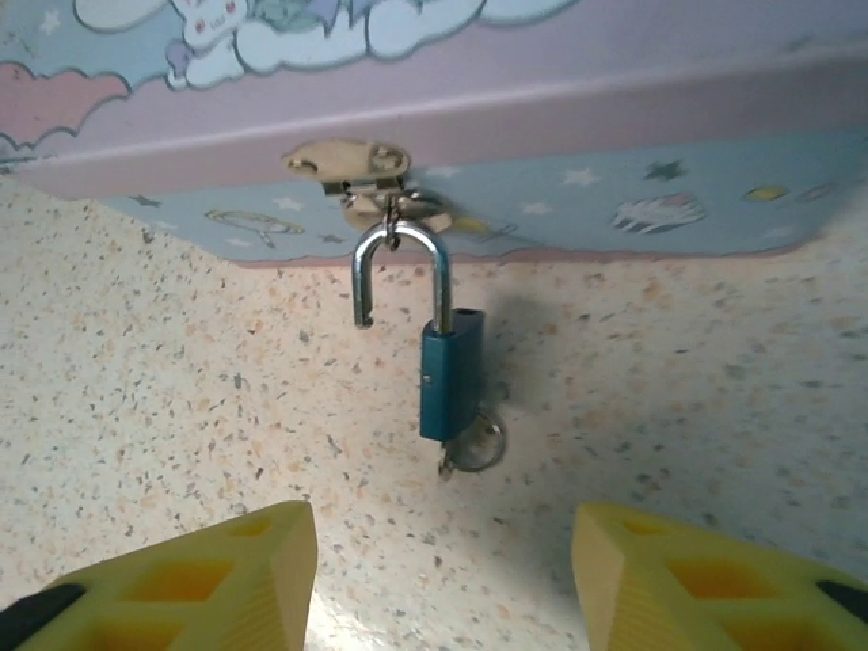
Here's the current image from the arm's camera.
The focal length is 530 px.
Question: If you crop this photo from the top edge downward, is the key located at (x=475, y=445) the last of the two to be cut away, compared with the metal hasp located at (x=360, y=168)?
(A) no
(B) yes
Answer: B

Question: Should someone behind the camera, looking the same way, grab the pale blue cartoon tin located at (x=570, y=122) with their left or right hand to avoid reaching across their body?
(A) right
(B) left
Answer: A

